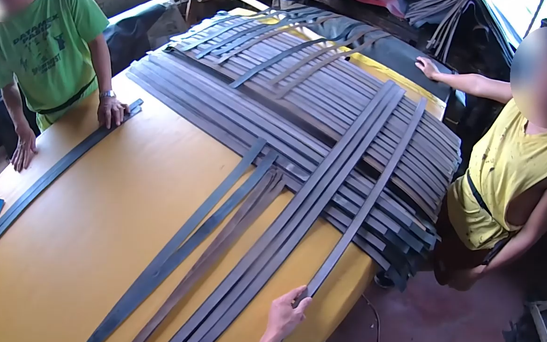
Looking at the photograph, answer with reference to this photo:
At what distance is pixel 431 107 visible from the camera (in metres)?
1.056

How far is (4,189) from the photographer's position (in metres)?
0.697

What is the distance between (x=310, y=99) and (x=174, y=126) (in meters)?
0.454

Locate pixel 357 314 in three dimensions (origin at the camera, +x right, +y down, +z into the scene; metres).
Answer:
(0.439, 0.721, 1.299)

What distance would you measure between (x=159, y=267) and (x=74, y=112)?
0.743 meters

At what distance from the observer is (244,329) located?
58.0 centimetres

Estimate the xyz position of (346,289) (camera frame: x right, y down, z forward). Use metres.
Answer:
(0.180, 0.282, 0.644)

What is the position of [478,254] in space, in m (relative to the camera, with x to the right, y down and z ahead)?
(0.709, 0.262, 0.771)

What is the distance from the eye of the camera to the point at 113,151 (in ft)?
2.713

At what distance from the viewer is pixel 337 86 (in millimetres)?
973

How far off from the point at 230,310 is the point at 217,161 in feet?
1.388

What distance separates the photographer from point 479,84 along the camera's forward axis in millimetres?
832

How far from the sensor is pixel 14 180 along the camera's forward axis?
0.723 meters

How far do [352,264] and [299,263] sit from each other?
0.137 m

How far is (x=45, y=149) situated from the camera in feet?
2.699

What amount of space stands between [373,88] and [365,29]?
0.525 metres

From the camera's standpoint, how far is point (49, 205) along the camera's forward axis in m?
0.703

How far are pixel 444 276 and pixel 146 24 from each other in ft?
6.763
